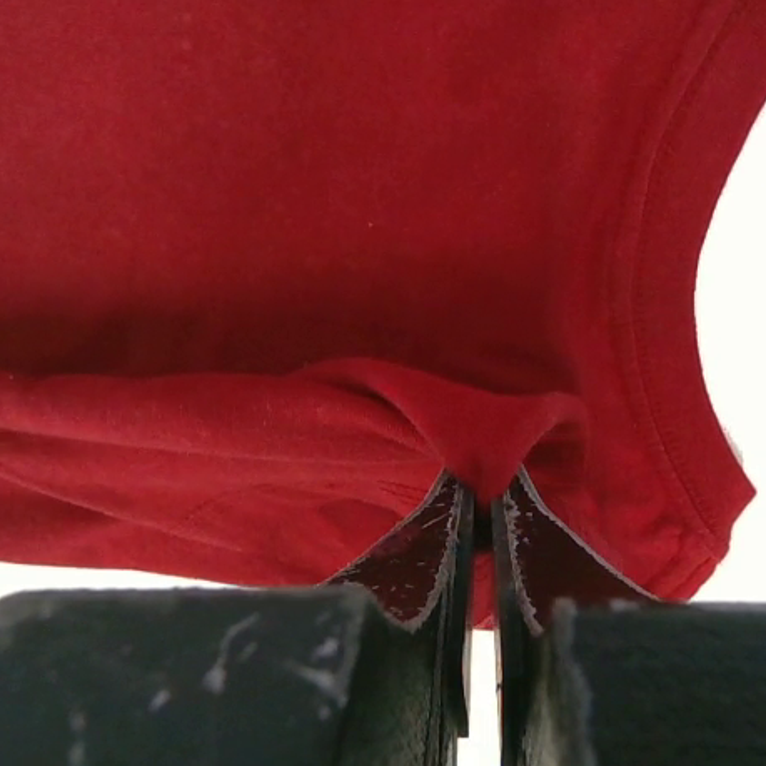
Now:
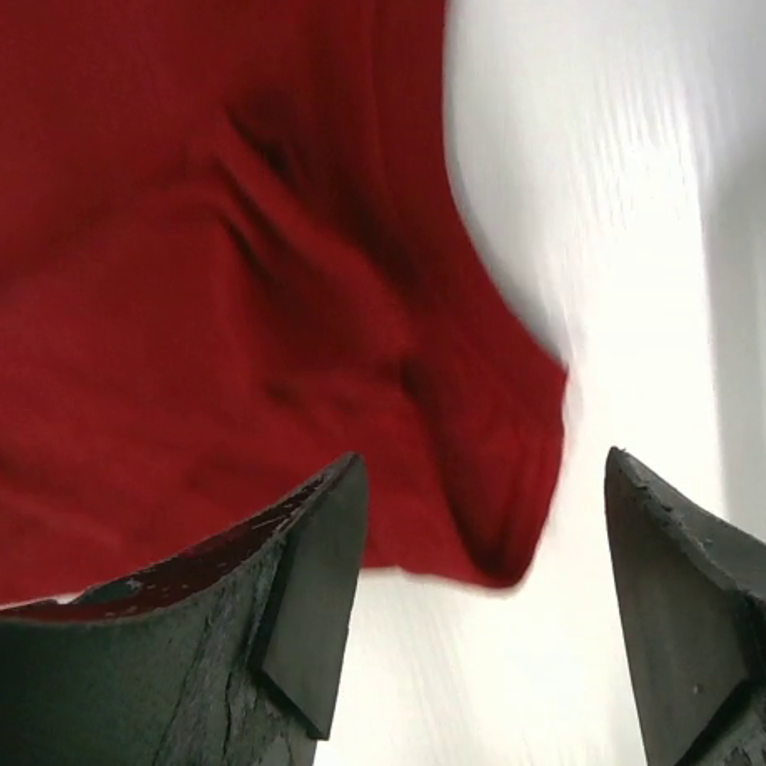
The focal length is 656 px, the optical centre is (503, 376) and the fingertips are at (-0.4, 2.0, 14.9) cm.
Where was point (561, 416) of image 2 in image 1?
[729, 539]
